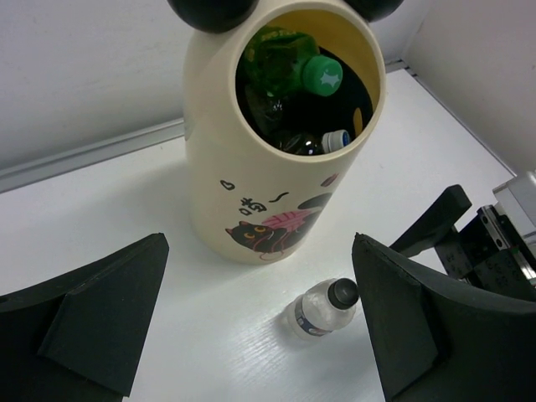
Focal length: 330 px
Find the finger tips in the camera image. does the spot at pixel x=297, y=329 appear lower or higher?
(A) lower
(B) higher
(A) lower
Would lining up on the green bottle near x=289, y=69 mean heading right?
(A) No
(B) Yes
(B) Yes
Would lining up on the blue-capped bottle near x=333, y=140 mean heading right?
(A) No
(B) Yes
(B) Yes
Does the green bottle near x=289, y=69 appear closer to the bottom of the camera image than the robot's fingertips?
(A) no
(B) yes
(A) no
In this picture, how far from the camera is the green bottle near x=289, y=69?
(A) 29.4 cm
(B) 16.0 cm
(A) 29.4 cm
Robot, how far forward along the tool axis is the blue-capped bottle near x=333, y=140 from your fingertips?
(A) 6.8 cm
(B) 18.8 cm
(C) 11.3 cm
(B) 18.8 cm
